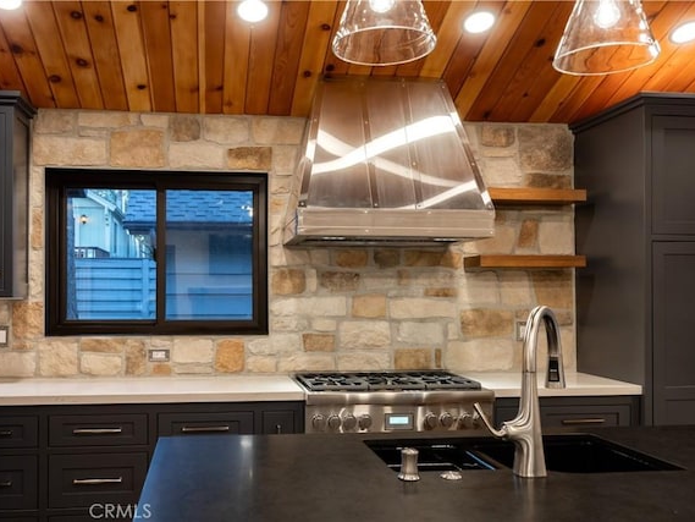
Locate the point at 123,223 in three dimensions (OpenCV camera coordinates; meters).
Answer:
(-1.25, -0.21, 4.07)

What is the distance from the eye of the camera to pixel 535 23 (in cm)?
337

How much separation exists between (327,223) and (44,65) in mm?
1567

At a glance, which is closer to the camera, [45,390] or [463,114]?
[45,390]

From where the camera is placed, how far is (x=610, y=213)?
3877 mm

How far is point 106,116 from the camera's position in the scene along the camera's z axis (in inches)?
152

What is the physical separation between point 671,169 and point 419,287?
1429 millimetres

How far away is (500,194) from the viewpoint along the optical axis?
12.8ft

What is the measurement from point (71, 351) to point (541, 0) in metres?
2.89

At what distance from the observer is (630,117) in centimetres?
368

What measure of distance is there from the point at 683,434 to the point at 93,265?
3069 mm

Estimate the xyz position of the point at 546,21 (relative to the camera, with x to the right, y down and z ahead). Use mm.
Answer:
(915, -1100, 3352)

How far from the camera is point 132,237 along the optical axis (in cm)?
408

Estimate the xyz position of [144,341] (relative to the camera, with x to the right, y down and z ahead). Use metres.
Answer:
(-1.08, 0.43, 3.90)

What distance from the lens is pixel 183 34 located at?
3.32 m

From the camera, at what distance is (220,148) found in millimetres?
3967

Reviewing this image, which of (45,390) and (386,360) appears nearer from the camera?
(45,390)

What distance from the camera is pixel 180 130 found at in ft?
12.9

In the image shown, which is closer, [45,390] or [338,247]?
[45,390]

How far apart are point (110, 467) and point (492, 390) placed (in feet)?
5.88

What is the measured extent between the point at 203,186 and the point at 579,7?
2.63 metres
